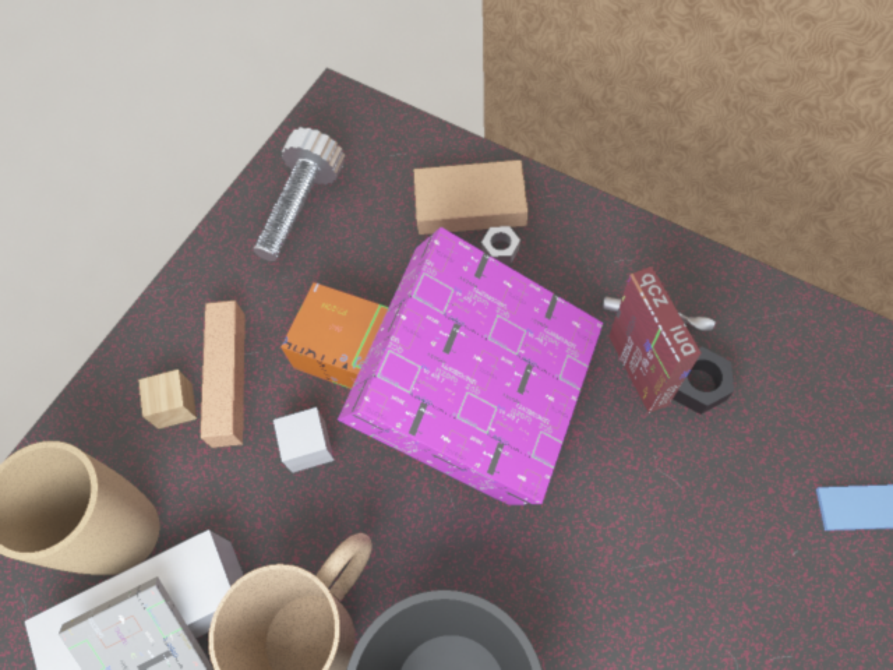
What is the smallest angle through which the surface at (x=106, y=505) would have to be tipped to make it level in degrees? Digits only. 90
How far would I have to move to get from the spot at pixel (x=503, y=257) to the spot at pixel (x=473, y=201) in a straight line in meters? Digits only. 0.05
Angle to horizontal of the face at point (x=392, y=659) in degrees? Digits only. 77
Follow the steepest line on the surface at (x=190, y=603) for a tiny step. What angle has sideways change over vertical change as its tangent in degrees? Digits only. 90
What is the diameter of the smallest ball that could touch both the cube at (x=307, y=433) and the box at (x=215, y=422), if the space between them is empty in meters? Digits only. 0.03
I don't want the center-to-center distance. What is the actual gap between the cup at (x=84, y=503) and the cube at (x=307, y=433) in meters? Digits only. 0.09
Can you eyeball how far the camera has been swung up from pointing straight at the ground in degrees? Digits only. 24
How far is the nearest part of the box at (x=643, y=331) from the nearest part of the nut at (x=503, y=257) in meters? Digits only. 0.10
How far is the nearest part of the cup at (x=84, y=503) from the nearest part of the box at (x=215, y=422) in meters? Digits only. 0.05
